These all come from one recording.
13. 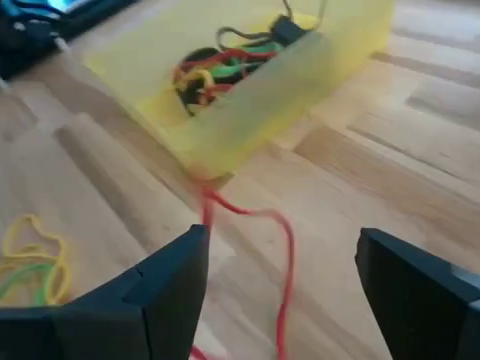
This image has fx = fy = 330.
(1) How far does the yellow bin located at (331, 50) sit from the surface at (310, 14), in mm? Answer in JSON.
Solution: {"result_mm": 151}
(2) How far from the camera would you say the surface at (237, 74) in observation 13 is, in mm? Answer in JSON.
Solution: {"result_mm": 305}
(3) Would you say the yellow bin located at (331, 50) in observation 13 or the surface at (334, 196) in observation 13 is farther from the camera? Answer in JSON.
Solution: {"result": "yellow bin located at (331, 50) in observation 13"}
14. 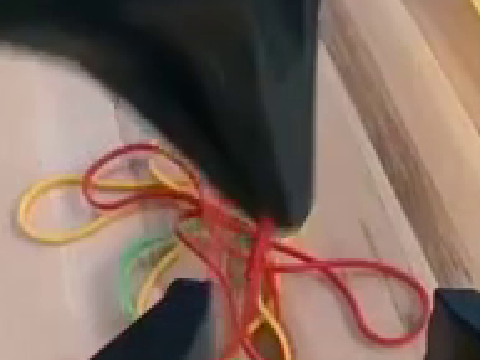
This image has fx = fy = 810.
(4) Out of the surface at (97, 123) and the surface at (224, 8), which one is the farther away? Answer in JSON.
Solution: {"result": "surface at (97, 123)"}
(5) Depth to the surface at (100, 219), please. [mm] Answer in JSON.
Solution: {"result_mm": 316}
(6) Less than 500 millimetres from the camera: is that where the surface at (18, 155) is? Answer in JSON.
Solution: {"result": true}
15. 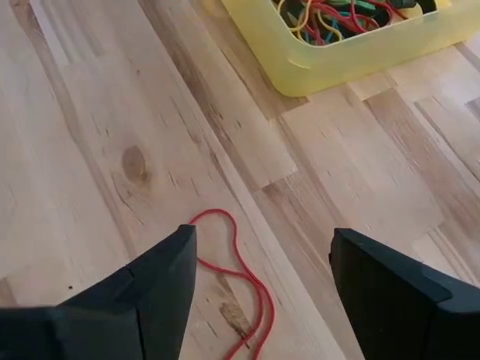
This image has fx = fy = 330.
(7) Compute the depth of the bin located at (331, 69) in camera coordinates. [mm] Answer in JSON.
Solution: {"result_mm": 251}
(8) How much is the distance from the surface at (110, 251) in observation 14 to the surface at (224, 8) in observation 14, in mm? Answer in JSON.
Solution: {"result_mm": 174}
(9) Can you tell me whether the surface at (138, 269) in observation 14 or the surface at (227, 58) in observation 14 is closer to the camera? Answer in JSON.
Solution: {"result": "surface at (227, 58) in observation 14"}
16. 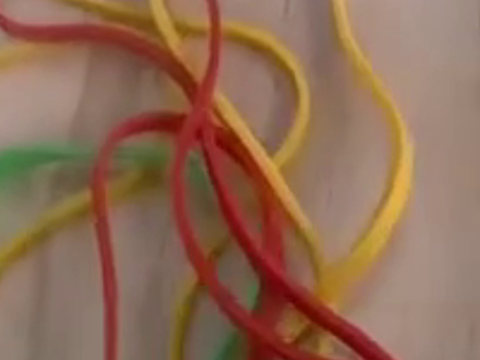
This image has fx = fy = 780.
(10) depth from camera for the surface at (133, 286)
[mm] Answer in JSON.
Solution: {"result_mm": 116}
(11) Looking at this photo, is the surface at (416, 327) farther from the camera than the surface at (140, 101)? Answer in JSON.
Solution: {"result": false}
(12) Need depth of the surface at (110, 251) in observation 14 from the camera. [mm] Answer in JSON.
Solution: {"result_mm": 307}
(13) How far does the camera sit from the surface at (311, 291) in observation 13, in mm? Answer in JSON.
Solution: {"result_mm": 183}
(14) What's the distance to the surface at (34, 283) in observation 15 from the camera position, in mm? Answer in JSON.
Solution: {"result_mm": 195}
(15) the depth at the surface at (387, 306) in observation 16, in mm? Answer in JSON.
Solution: {"result_mm": 110}
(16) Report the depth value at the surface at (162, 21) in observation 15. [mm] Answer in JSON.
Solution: {"result_mm": 292}
